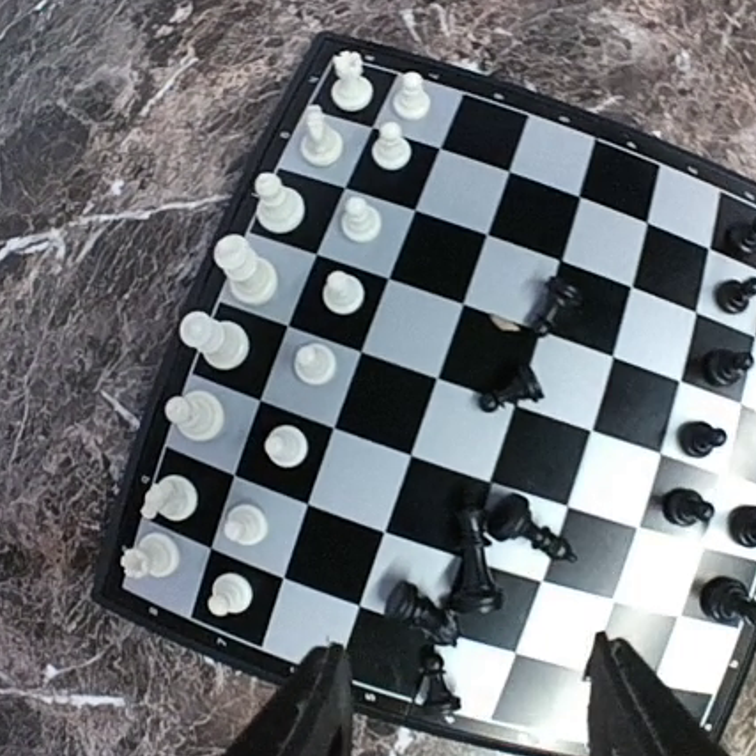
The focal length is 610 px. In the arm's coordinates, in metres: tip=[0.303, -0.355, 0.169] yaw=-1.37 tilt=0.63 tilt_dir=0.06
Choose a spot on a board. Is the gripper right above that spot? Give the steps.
Board: at (436, 259)
Spot straight below the gripper: (432, 562)
Gap right in the picture: about 0.002 m
Gap up in the picture: about 0.120 m
Picture right, in the arm's axes = (cos(yaw), sin(yaw)) = (cos(-1.37), sin(-1.37)) = (0.199, -0.980)
Picture up, in the arm's axes = (-sin(yaw), cos(yaw)) = (0.980, 0.199)
Move = gap right * picture right + gap up * picture up = 0.002 * (0.199, -0.980) + 0.120 * (0.980, 0.199) = (0.118, 0.022) m
Goal = tip + move = (0.303, -0.355) + (0.118, 0.022) = (0.421, -0.333) m
Distance to move = sqrt(0.118^2 + 0.022^2) = 0.120 m
Lined up (within 0.02 m)? 0.120 >= 0.02, so no
